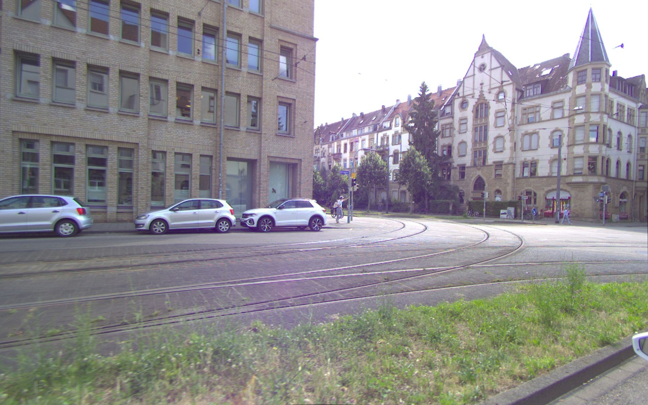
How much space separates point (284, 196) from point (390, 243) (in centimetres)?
1156

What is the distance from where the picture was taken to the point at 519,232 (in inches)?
699

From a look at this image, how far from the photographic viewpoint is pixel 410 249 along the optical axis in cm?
1014

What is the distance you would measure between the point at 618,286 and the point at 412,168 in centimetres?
3677

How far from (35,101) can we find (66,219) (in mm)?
6637

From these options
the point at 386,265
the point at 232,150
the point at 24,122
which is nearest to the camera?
the point at 386,265

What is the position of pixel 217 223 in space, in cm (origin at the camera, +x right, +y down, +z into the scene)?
(-460, 73, 1400)

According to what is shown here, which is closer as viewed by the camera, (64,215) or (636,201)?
(64,215)

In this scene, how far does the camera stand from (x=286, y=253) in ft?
28.8

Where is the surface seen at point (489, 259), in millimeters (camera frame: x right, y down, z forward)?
(4276, 1375, 8692)

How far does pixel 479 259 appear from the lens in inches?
339

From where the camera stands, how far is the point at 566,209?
134 feet

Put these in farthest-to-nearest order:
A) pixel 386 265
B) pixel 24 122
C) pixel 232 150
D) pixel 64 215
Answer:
1. pixel 232 150
2. pixel 24 122
3. pixel 64 215
4. pixel 386 265

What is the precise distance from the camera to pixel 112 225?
46.2 ft

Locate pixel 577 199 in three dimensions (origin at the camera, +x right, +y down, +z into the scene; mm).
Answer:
(30525, -565, 40400)

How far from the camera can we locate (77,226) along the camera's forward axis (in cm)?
1154

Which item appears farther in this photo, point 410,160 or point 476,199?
point 476,199

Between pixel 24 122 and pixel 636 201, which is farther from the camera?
pixel 636 201

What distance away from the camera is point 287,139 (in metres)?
20.3

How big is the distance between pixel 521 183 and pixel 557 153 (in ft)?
31.5

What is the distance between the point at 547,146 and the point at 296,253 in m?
46.0

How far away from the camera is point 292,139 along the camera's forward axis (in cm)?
2046

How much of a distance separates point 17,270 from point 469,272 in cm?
881
